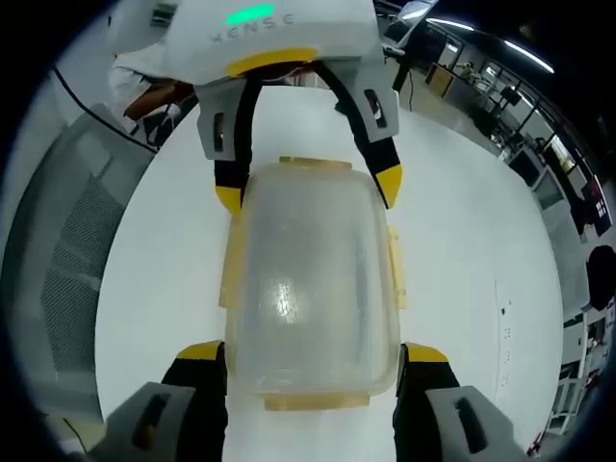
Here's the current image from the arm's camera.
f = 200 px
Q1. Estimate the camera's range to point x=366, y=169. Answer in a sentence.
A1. Point x=366, y=169 sits 26.8 cm from the camera.

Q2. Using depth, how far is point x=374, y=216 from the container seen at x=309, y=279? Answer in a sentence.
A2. A string stretched from point x=374, y=216 to the container seen at x=309, y=279 would measure 6.7 cm.

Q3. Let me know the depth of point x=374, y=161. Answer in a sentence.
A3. The scene depth at point x=374, y=161 is 11.7 cm.

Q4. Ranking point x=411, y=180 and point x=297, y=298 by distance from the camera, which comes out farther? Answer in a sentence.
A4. Between point x=411, y=180 and point x=297, y=298, the more distant from the lens is point x=411, y=180.

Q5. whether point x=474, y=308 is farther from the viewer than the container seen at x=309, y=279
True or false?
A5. true

